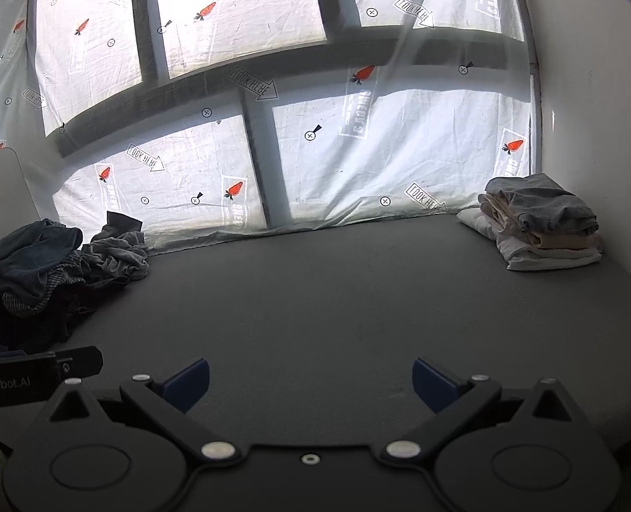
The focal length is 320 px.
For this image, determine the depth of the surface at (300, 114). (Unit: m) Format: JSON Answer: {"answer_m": 0.787}
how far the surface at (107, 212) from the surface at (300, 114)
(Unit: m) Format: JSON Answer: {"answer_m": 0.747}
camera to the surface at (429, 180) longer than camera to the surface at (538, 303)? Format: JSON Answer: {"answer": true}
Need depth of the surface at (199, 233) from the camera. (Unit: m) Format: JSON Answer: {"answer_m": 0.969}
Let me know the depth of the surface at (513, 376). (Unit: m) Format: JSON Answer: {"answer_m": 0.341}
